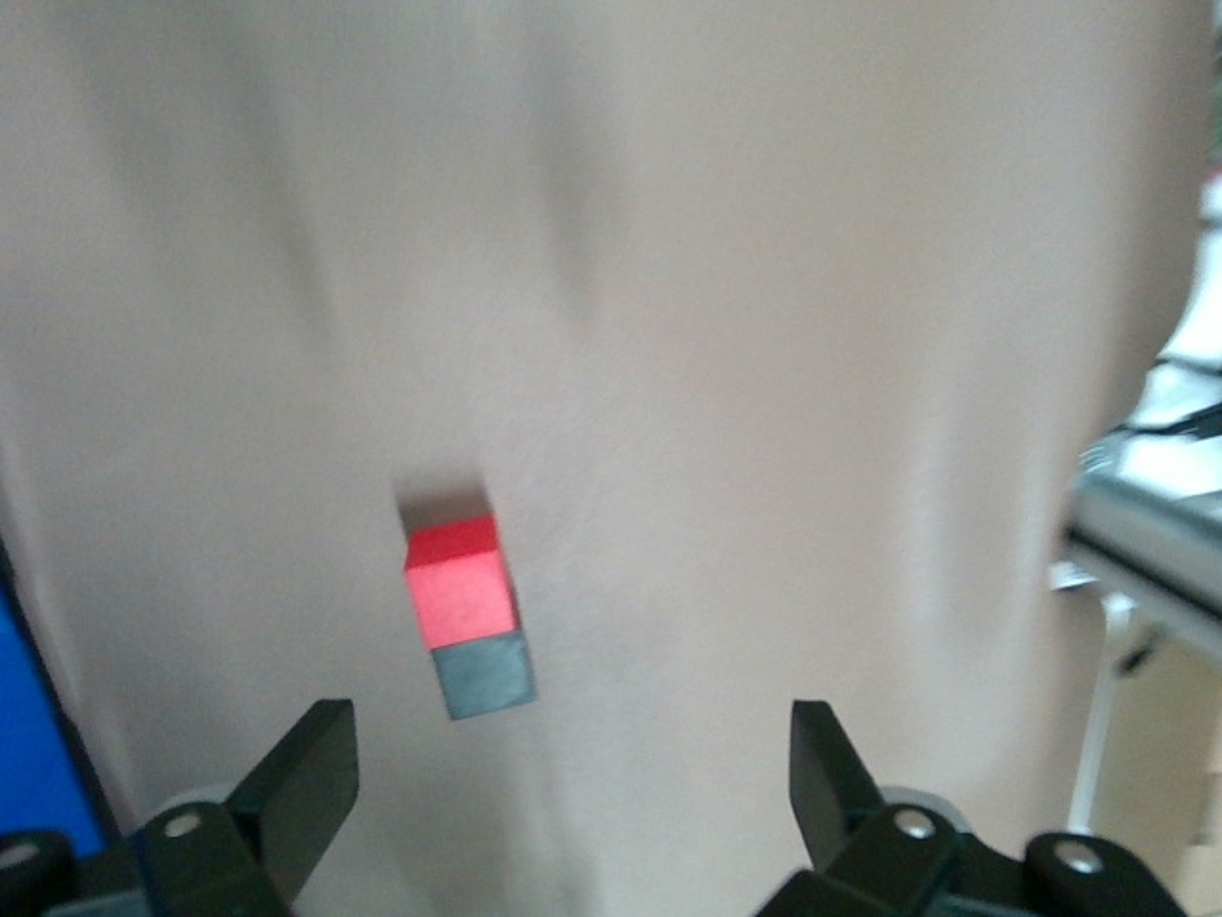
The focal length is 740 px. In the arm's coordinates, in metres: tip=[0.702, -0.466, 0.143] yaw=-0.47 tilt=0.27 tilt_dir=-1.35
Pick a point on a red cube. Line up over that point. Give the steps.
Red cube: at (459, 581)
Spot straight below the gripper: (529, 521)
Gap right in the image ≈ -0.027 m
Gap up in the image ≈ -0.004 m
Image right, in the arm's axes = (cos(yaw), sin(yaw)) = (cos(-0.47), sin(-0.47)) = (0.892, -0.453)
Image up, in the arm's axes = (-sin(yaw), cos(yaw)) = (0.453, 0.892)
Move = gap right * image right + gap up * image up = -0.027 * (0.892, -0.453) + (-0.004) * (0.453, 0.892) = (-0.026, 0.009) m
New position = tip + move = (0.702, -0.466) + (-0.026, 0.009) = (0.676, -0.457) m
Length of the move = sqrt((-0.026)^2 + 0.009^2) = 0.028 m
Lined up to begin with (within 0.02 m)? 0.028 >= 0.02, so no
